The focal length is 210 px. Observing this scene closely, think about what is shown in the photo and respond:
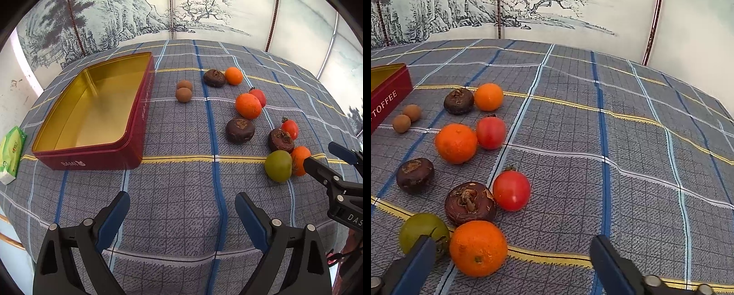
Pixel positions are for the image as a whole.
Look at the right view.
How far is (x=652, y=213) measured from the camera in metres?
0.187

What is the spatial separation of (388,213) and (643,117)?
1.136ft

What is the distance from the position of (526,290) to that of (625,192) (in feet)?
0.432

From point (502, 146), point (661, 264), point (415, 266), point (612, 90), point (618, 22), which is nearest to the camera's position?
point (415, 266)

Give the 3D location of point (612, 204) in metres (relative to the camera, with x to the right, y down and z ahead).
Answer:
(0.056, 0.049, 0.184)

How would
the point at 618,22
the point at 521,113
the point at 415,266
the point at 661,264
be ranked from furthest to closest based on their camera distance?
the point at 618,22 → the point at 521,113 → the point at 661,264 → the point at 415,266

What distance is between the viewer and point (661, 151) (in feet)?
0.857

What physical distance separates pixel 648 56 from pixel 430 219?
72.8 cm

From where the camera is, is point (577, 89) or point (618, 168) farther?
point (577, 89)

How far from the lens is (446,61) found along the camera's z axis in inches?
15.84

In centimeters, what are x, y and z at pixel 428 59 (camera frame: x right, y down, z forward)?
(-28.1, -22.2, 41.5)

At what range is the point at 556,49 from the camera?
509 millimetres

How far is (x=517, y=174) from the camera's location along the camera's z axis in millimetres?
164

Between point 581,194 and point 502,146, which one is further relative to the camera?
point 502,146

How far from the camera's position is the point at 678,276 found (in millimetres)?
142

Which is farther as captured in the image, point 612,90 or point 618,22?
point 618,22

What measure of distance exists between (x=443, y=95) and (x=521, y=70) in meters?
0.152

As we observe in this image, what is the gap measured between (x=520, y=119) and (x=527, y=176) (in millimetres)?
92

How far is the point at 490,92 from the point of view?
25.1 cm

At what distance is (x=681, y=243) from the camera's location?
0.542 feet

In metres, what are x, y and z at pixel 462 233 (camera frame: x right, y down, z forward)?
(-0.054, 0.052, 0.113)

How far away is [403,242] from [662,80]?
59.0cm

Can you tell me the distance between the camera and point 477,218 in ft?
0.449
